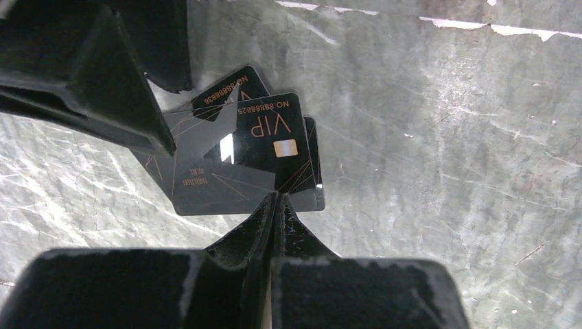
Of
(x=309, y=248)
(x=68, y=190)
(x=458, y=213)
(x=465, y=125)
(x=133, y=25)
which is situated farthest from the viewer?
(x=68, y=190)

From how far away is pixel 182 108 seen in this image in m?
0.150

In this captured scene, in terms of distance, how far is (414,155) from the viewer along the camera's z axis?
0.143m

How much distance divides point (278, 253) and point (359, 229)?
100mm

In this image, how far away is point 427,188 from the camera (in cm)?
15.0

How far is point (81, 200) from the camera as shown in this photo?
0.190 metres

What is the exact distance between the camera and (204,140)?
153mm

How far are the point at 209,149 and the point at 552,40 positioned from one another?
6.08 inches

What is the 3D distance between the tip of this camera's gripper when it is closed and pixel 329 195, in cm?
2.9

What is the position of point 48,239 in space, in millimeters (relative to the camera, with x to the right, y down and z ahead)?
(-176, 53, 213)

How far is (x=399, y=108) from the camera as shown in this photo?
13.4 cm

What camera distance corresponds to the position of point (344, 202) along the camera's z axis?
16.1cm

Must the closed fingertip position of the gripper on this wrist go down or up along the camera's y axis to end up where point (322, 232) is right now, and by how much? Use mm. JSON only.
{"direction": "down", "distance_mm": 21}

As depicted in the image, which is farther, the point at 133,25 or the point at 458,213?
the point at 458,213

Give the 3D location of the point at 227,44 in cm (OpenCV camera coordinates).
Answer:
(-2.8, -5.5, 13.3)

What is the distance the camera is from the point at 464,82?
0.125 m

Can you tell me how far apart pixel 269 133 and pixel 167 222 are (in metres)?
0.095

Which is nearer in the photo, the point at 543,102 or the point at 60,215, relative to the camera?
the point at 543,102

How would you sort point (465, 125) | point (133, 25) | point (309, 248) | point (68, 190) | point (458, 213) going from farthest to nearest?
point (68, 190) → point (458, 213) → point (465, 125) → point (133, 25) → point (309, 248)

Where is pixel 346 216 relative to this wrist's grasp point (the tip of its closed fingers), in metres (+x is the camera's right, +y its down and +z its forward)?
(0.038, 0.010, 0.015)

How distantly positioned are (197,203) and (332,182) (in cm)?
7.9

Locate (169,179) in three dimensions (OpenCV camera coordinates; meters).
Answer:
(-0.068, 0.007, 0.167)

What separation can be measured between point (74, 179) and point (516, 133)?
9.56 inches

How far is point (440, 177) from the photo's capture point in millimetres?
146

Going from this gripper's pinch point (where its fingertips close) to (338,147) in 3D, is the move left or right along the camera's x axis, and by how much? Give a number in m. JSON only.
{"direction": "right", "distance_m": 0.030}

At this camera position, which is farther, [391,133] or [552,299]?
[552,299]

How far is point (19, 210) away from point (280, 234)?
0.707 ft
